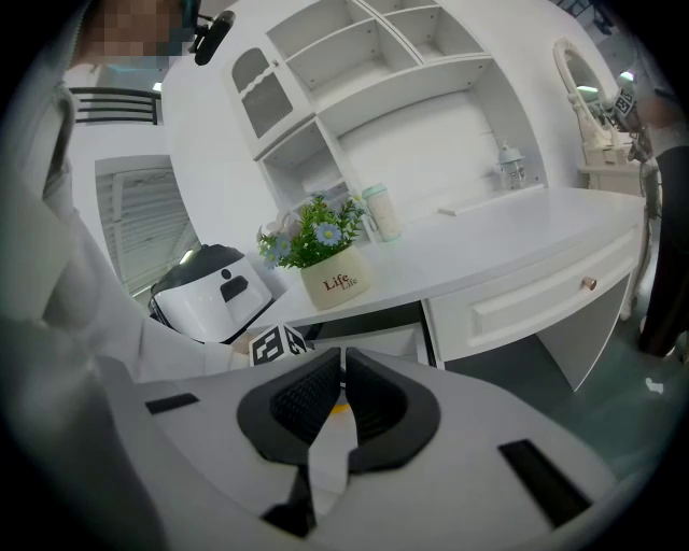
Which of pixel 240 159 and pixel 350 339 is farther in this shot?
pixel 240 159

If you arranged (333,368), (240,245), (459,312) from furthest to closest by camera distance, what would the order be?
(240,245) → (459,312) → (333,368)

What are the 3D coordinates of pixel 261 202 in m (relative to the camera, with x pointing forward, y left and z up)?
(0.841, 0.491, 0.398)

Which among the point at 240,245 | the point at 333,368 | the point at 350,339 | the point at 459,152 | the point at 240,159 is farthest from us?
the point at 240,245

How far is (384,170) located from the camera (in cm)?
64.3

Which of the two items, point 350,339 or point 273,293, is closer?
point 350,339

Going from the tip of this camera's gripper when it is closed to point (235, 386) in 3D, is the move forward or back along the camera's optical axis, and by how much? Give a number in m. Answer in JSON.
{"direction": "back", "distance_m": 0.059}

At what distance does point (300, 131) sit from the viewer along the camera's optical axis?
45.4 centimetres

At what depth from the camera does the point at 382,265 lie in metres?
0.350

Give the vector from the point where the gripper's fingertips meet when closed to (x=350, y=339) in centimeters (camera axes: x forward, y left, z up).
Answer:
(26.5, -1.8, -10.9)

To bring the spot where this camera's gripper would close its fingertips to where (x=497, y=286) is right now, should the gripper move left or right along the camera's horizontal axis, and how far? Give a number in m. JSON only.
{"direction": "right", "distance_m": 0.214}

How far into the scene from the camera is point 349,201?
246 millimetres

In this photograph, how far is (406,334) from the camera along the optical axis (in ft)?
1.034

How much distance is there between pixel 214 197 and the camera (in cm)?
92.4

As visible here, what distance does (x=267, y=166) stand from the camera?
0.539 metres

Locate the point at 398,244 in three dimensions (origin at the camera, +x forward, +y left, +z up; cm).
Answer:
(44.2, -14.9, 7.5)

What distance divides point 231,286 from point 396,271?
741 mm

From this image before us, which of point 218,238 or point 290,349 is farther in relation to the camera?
point 218,238

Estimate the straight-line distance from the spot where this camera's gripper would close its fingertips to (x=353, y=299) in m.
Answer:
0.155

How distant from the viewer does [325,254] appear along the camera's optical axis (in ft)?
0.835

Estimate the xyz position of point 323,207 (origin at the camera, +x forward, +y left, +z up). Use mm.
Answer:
(234, 34, 97)

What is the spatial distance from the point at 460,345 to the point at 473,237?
0.207 meters

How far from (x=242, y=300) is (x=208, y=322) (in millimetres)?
194

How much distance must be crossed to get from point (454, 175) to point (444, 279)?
65.3cm

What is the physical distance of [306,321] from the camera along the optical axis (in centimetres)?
28.2

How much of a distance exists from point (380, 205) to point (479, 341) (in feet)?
1.460

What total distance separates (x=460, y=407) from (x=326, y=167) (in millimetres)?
863
